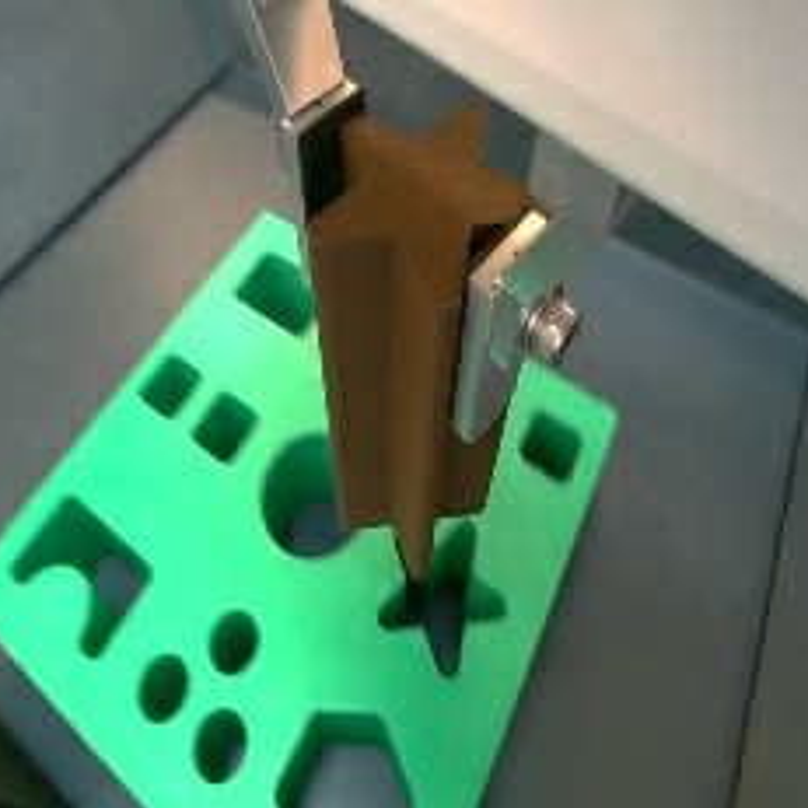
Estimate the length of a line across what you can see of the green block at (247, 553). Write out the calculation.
Actual size ≈ 22.9 cm
Endpoints: (71, 454), (513, 703)
Size in the image = √((513 - 71)² + (703 - 454)²) = 507 px
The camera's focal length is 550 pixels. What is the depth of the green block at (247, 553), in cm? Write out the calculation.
Distance from the camera = focal length × actual size / size in the image = 550 × 22.9 / 507 = 24.8 cm
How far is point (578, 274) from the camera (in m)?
0.388
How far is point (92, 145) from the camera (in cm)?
43.6
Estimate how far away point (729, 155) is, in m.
0.061
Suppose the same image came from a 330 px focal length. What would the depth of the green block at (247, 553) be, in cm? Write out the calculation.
Distance from the camera = focal length × actual size / size in the image = 330 × 22.9 / 507 = 14.9 cm
